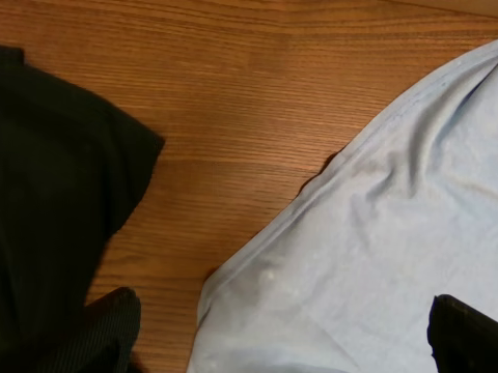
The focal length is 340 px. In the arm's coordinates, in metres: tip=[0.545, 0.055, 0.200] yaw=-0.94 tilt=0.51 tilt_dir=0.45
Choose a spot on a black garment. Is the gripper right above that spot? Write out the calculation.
Black garment: at (55, 154)
Where the gripper would land: (261, 236)
Error right in the picture ≈ -0.169 m
Error up in the picture ≈ 0.068 m
Picture right, in the arm's axes = (cos(yaw), sin(yaw)) = (cos(-0.94), sin(-0.94)) = (0.590, -0.808)
Picture up, in the arm's axes = (-sin(yaw), cos(yaw)) = (0.808, 0.590)
Move = error right * picture right + error up * picture up = -0.169 * (0.590, -0.808) + 0.068 * (0.808, 0.590) = (-0.045, 0.177) m
New position = tip + move = (0.545, 0.055) + (-0.045, 0.177) = (0.500, 0.232) m
Length of the move = sqrt((-0.045)^2 + 0.177^2) = 0.183 m
Lined up (within 0.02 m)? 0.183 >= 0.02, so no
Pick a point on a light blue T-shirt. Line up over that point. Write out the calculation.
Light blue T-shirt: at (457, 206)
Where the gripper would land: (261, 236)
Error right in the picture ≈ 0.183 m
Error up in the picture ≈ 0.027 m
Picture right, in the arm's axes = (cos(yaw), sin(yaw)) = (cos(-0.94), sin(-0.94)) = (0.590, -0.808)
Picture up, in the arm's axes = (-sin(yaw), cos(yaw)) = (0.808, 0.590)
Move = error right * picture right + error up * picture up = 0.183 * (0.590, -0.808) + 0.027 * (0.808, 0.590) = (0.130, -0.132) m
New position = tip + move = (0.545, 0.055) + (0.130, -0.132) = (0.675, -0.077) m
Length of the move = sqrt(0.130^2 + (-0.132)^2) = 0.185 m
Already lined up (within 0.02 m)? 0.185 >= 0.02, so no
